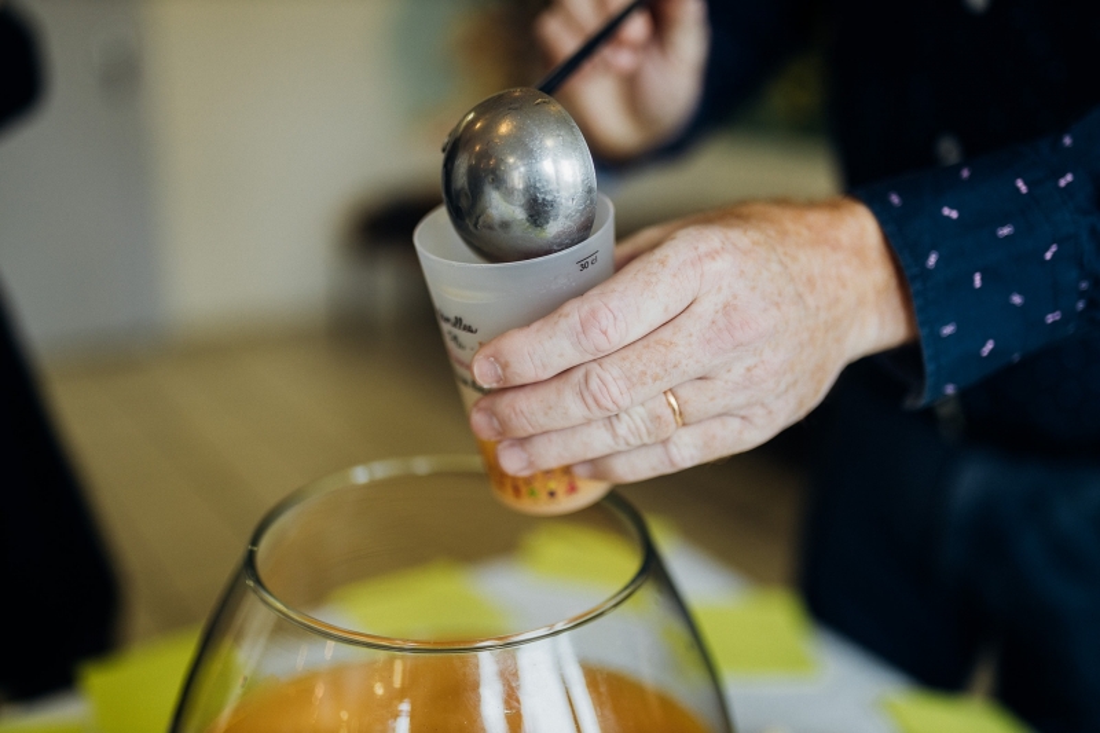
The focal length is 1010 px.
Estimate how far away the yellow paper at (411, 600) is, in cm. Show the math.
Edges: (315, 614), (505, 615)
Physical size ≈ 13.7 cm
Size in the image = √((505 - 315)² + (615 - 614)²) = 190 px
Depth = focal length × physical size / size in the image = 1010 × 13.7 / 190 = 72.8 cm
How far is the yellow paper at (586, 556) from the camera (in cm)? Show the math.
Edges: (519, 543), (640, 566)
Physical size ≈ 7.7 cm
Size in the image = √((640 - 519)² + (566 - 543)²) = 123 px
Depth = focal length × physical size / size in the image = 1010 × 7.7 / 123 = 63.2 cm
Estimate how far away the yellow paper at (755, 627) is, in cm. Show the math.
Edges: (700, 627), (811, 627)
Physical size ≈ 9.1 cm
Size in the image = 811 - 700 = 111 px
Depth = focal length × physical size / size in the image = 1010 × 9.1 / 111 = 82.8 cm
